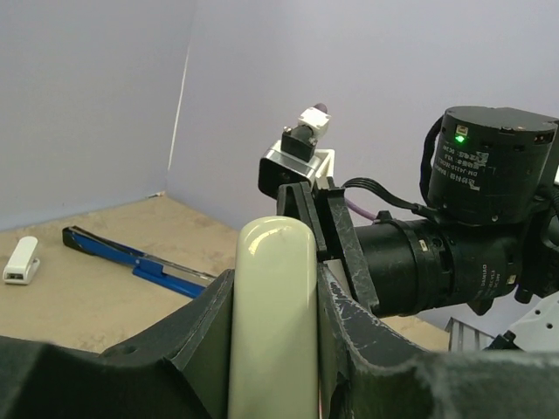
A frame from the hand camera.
Prompt: I need the actual distance from point <149, 112> to point <184, 102>, not the on-screen one. Tell me briefly.
Response: My estimate is 0.095 metres.

Prompt: depth from camera for point <501, 169>
Tell me briefly.
Response: It's about 0.185 metres away.

Prompt: What depth would a depth sensor at the camera report for point <395, 153>? Tell me briefly.
Response: About 0.692 metres.

